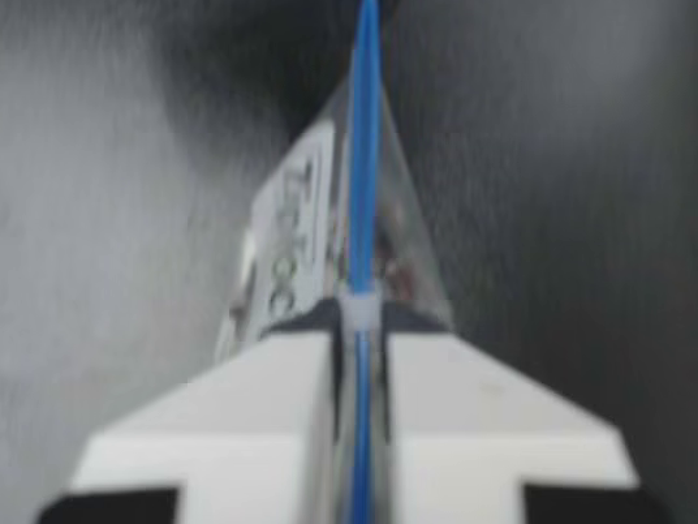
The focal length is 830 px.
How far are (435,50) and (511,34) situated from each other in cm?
3.2

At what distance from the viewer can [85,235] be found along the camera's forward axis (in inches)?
11.69

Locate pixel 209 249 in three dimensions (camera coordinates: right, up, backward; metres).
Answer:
(-0.051, 0.004, -0.302)

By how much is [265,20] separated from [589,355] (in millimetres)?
178

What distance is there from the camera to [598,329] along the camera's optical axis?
316 mm

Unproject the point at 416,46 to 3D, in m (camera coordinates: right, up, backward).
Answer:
(0.026, 0.085, -0.330)

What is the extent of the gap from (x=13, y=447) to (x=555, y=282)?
20.4cm

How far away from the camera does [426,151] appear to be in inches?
12.65

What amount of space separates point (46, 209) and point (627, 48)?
23.7cm

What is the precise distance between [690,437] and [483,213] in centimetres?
11.6

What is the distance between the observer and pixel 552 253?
0.319m

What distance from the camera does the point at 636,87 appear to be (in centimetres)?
33.9

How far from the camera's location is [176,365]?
0.291m

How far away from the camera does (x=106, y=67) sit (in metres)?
0.311

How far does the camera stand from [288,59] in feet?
1.052

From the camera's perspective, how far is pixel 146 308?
0.294m

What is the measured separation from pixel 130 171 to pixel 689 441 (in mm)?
232

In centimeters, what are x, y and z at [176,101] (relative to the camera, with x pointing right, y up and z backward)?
(-6.4, 6.0, -31.2)
